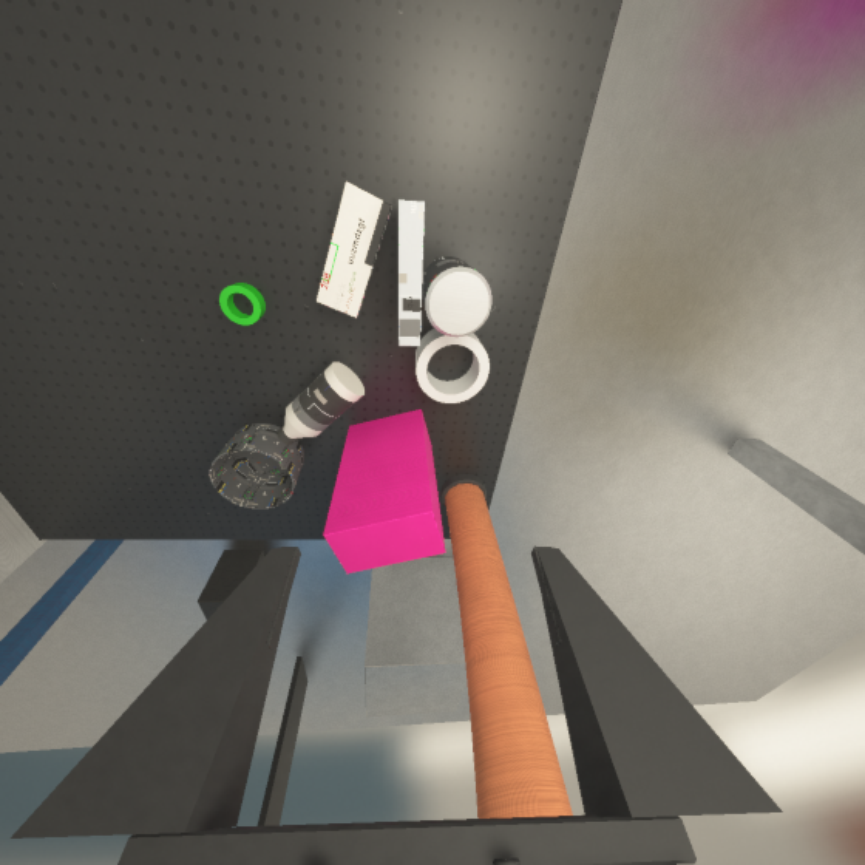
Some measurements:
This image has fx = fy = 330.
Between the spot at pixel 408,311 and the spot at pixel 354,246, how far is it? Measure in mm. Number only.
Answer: 108
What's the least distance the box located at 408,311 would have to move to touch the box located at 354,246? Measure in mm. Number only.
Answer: 8
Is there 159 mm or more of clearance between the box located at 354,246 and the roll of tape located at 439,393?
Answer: No.
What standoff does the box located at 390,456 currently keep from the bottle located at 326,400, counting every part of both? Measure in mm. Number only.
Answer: 34
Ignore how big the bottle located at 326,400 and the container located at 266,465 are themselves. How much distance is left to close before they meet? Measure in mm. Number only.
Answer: 10
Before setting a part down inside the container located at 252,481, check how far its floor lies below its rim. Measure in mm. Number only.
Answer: 72
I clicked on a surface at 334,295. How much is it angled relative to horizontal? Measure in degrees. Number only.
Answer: 0
